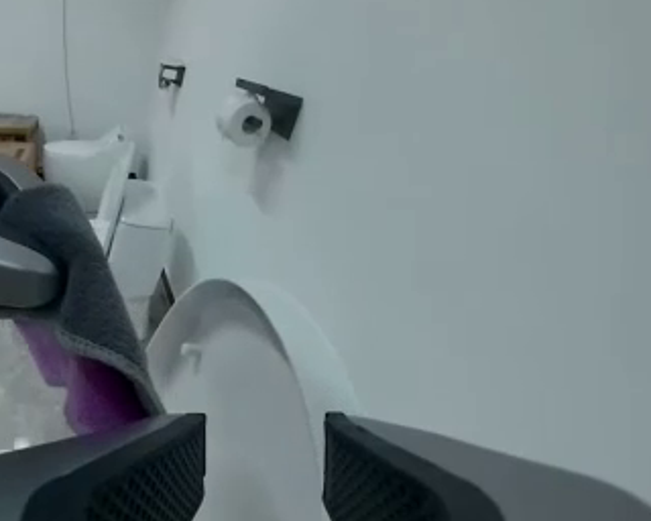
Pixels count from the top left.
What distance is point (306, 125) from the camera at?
594 millimeters.

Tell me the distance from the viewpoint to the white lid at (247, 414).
221 millimeters.

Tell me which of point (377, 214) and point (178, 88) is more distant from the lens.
Point (178, 88).

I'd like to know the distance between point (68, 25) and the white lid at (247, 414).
2859 millimeters.

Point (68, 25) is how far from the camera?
1435 millimeters.

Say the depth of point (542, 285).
305 millimeters.

